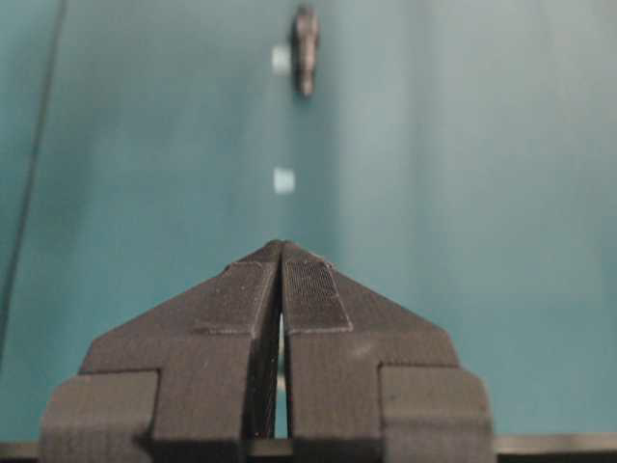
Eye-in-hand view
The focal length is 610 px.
Q1. What's the depth to the point at 305,48? Answer in meters. Reply in plain English.
A1. About 0.377 m from the camera.

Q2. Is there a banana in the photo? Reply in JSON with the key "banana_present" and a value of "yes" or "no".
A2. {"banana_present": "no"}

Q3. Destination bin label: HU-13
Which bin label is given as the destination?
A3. HU-13

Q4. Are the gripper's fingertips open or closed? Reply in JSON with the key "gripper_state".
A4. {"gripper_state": "closed"}

Q5. Depth to pixel 553,236, please. Answer in meters. Reply in plain English.
A5. It's 0.346 m away.

Q6. From where this photo was taken, how far away is the teal table at 464,193? Answer in meters. Reply in plain English.
A6. The camera is 0.354 m from the teal table at 464,193.

Q7. Could you estimate how far pixel 486,70 is from the camera? Answer in meters. Reply in plain English.
A7. The depth is 0.386 m.

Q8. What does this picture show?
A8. A dark two-fingered gripper points over a teal surface that has a small dark elongated object and small pale square patches on it.

